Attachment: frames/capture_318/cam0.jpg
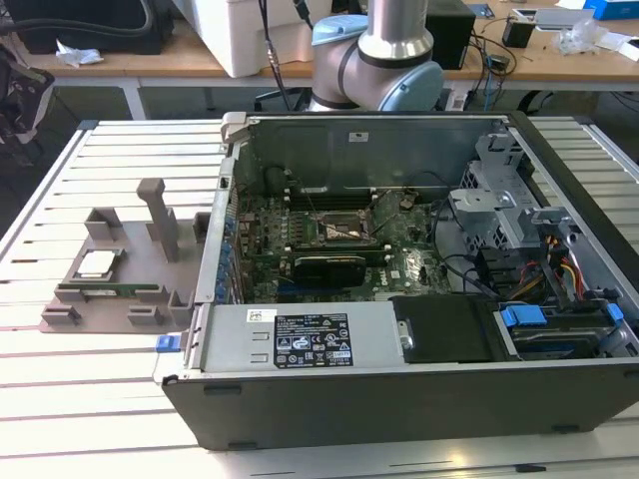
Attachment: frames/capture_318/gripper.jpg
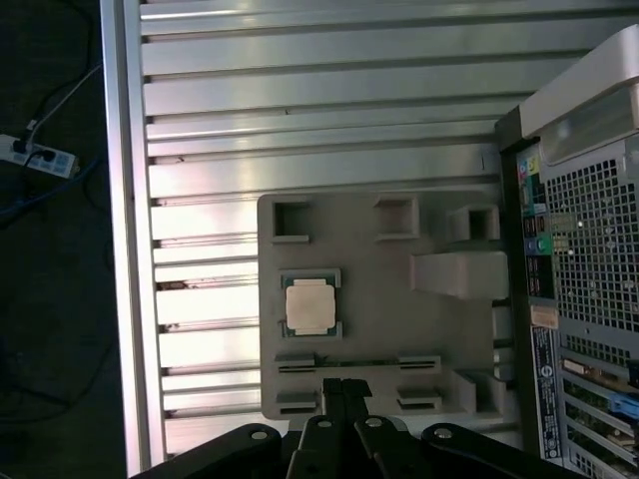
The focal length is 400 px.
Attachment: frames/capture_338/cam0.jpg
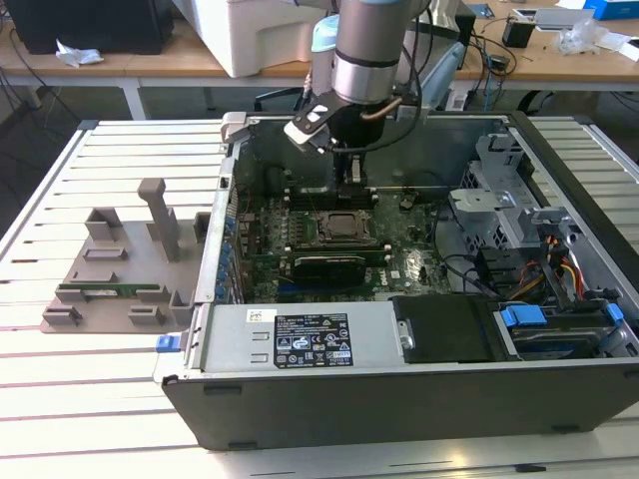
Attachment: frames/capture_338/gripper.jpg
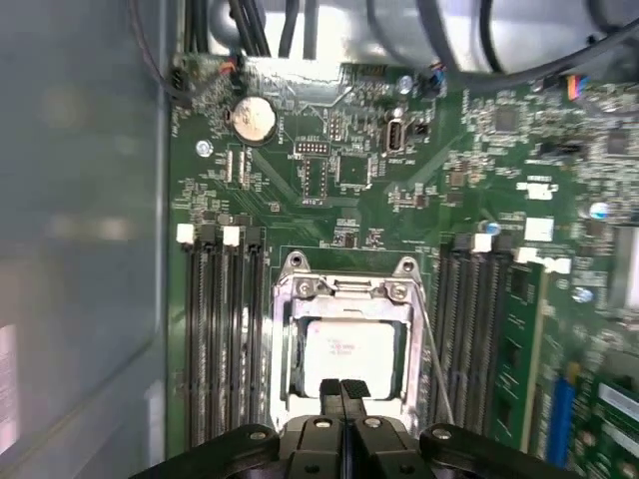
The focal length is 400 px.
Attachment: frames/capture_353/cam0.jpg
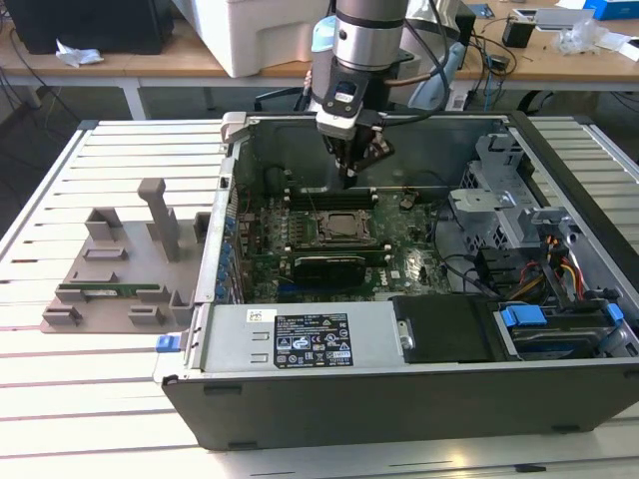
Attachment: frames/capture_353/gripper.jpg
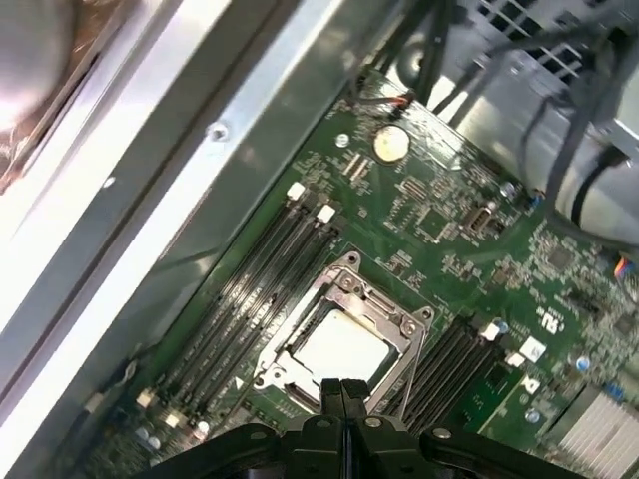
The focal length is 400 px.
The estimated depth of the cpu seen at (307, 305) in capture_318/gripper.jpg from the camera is 350 millimeters.
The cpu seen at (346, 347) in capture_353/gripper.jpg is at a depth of 234 millimeters.
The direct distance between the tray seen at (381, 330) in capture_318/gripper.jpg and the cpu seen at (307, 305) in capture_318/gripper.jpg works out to 73 millimeters.
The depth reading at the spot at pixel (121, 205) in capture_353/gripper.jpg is 85 millimeters.
